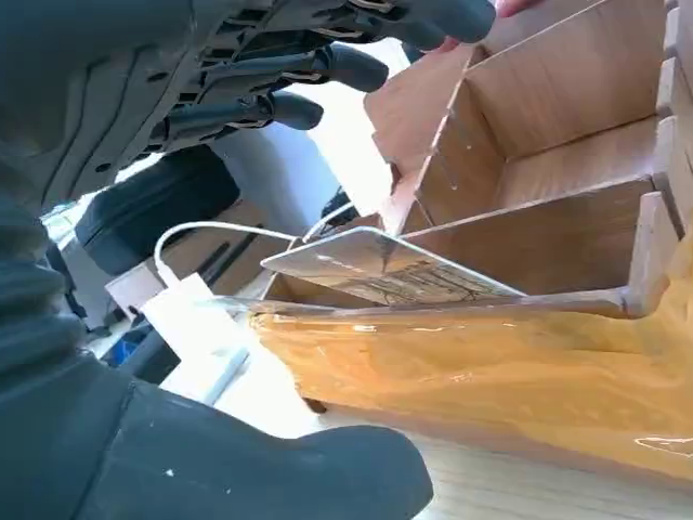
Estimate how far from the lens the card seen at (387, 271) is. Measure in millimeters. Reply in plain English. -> In camera coordinates, the card seen at (387, 271) has a depth of 119 millimeters.
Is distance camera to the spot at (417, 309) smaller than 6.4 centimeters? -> no
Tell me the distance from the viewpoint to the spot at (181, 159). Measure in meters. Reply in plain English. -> From the lens, the spot at (181, 159) is about 0.728 meters away.
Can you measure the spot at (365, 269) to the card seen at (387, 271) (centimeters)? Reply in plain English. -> The 3D distance between the spot at (365, 269) and the card seen at (387, 271) comes to 0.6 centimeters.
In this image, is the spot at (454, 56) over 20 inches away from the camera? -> no
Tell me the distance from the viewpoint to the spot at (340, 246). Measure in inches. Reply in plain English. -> Looking through the camera, the spot at (340, 246) is about 4.2 inches away.
